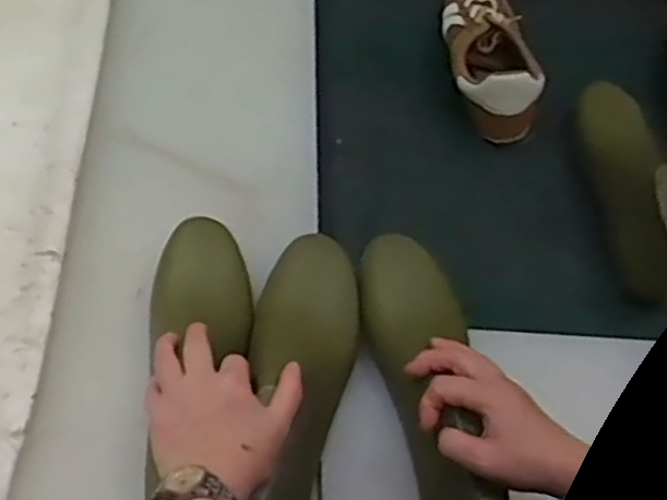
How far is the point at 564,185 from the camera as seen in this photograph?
2.940ft

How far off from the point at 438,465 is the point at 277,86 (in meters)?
0.456

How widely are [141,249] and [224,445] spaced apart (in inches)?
10.60

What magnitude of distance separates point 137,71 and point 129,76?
0.035 feet

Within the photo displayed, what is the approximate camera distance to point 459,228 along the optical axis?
0.857m

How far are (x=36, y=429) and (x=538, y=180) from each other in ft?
1.912

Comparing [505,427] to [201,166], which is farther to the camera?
[201,166]

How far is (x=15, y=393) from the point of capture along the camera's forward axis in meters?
0.620

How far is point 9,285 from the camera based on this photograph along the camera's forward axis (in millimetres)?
674

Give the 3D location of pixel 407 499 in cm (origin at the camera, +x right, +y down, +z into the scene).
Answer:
(6.0, 20.6, 67.0)

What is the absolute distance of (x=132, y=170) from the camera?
767 mm

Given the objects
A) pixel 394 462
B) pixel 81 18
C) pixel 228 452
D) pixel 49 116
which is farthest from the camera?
pixel 81 18

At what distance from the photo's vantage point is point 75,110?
2.594 ft

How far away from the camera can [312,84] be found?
88.1cm

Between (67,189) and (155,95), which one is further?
(155,95)

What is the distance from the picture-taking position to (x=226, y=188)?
2.553 feet

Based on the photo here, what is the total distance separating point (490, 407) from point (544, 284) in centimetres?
30.0

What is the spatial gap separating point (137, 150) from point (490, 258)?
1.249 feet

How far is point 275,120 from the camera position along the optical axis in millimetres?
843

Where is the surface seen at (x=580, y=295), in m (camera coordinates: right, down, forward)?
(0.246, 0.045, 0.830)

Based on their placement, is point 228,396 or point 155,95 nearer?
point 228,396

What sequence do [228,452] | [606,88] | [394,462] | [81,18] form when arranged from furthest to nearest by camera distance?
[606,88], [81,18], [394,462], [228,452]

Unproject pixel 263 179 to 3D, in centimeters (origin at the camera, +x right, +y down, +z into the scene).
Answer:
(-7.2, -7.2, 80.0)
